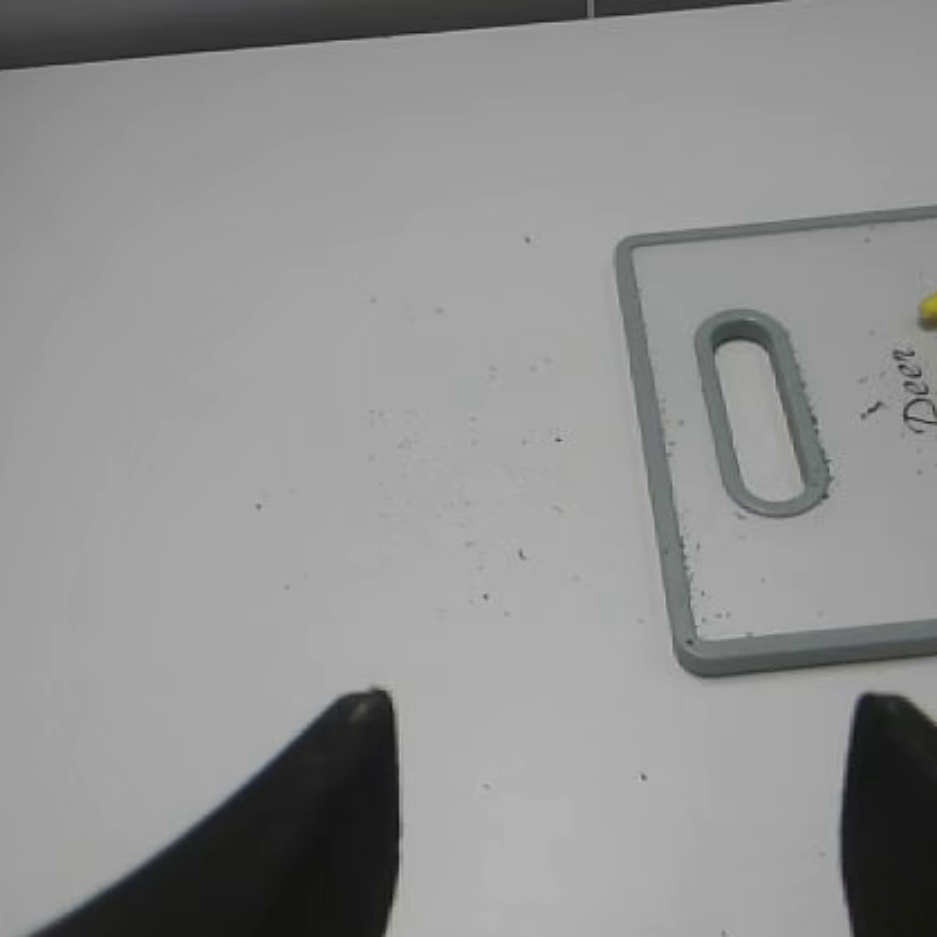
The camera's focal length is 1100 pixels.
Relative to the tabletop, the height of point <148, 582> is 0.0 cm.
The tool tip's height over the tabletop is 22.2 cm.
